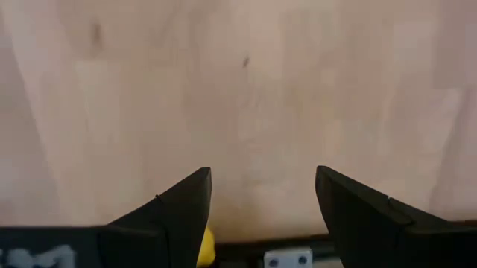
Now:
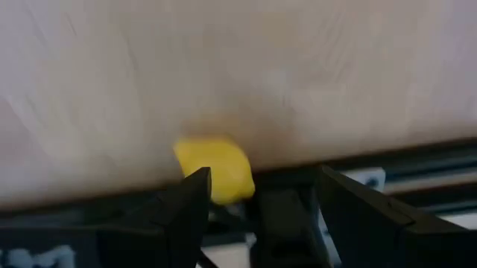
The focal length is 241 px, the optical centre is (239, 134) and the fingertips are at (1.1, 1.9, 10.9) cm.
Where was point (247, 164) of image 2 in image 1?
[212, 239]
